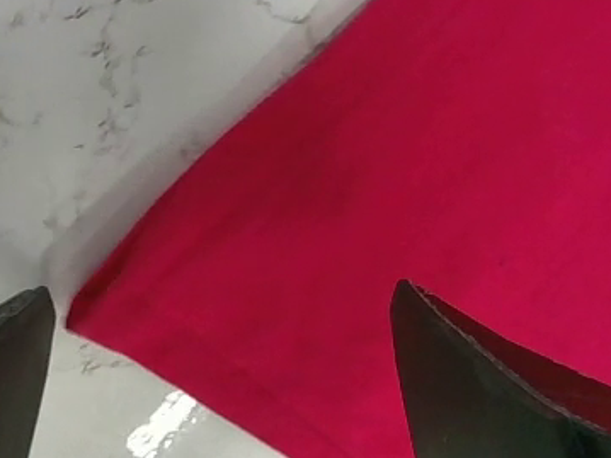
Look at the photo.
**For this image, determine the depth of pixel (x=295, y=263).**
0.17 meters

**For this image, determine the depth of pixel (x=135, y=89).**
0.14 meters

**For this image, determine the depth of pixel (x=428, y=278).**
0.20 meters

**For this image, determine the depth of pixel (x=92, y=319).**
0.15 meters

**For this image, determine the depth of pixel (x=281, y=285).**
0.17 meters

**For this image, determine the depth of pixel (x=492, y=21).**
0.17 meters

